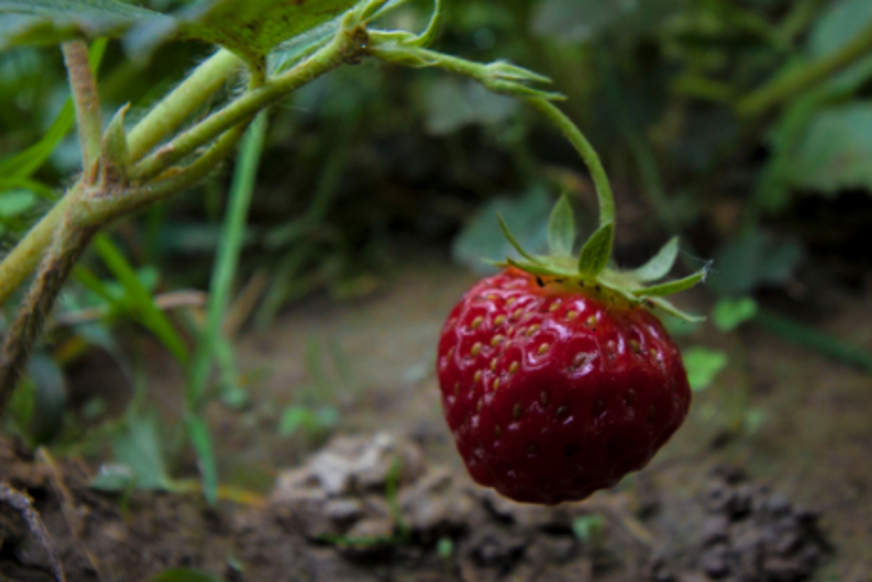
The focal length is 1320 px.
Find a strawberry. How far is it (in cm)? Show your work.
Pixel: (565, 373)
Edge pixels: (498, 489), (669, 244)
Size in pixels = sqrt((669 - 498)^2 + (489 - 244)^2) = 299 px
Physical size: about 2.9 cm
Distance = focal length * physical size / size in pixels = 1320 * 2.9 / 299 = 12.8 cm
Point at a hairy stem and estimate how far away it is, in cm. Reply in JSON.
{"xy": [227, 71], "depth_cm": 12.7}
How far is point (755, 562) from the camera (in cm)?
15.9
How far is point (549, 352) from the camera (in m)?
0.124
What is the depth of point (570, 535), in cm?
17.0
